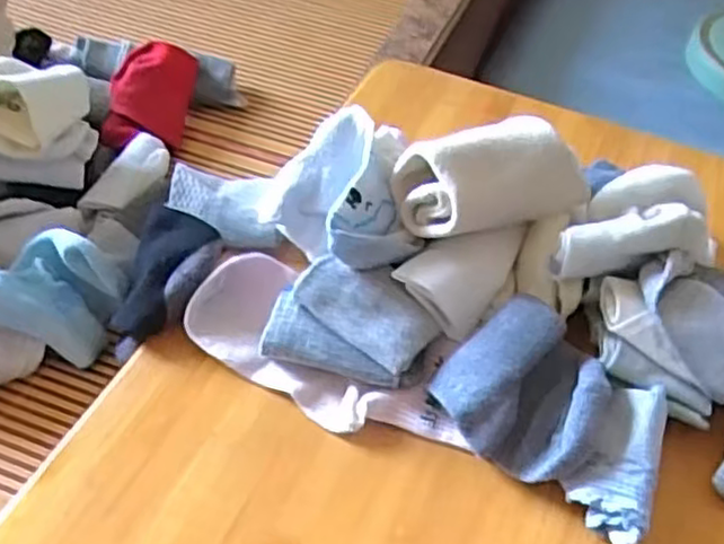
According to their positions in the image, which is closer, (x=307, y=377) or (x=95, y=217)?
(x=307, y=377)

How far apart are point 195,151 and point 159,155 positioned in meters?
0.055

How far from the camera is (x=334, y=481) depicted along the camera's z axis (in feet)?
1.346

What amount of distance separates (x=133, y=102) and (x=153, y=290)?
23.2 cm

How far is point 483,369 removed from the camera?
415 mm

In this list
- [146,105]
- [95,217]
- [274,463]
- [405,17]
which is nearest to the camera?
[274,463]

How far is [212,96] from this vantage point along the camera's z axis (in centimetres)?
67.7

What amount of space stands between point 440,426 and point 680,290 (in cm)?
15.6

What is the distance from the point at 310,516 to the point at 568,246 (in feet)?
0.667

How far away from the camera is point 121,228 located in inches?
20.98

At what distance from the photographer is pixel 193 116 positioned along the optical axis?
664 mm

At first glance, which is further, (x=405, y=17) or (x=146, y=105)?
(x=405, y=17)

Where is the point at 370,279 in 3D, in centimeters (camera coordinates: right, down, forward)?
(0.5, 0.4, 44.7)

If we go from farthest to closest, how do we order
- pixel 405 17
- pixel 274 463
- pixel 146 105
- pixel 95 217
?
pixel 405 17 → pixel 146 105 → pixel 95 217 → pixel 274 463

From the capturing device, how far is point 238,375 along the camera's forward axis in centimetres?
44.8

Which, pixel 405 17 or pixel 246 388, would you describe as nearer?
pixel 246 388

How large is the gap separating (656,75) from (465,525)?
0.689m

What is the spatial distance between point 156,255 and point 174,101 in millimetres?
221

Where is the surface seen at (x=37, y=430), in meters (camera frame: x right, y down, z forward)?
(-0.205, 0.100, 0.485)

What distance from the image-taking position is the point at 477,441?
404mm

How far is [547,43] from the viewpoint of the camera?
3.127ft

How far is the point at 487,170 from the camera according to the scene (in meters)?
0.433

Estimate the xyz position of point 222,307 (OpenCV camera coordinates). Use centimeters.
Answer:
(-8.7, 2.2, 48.1)
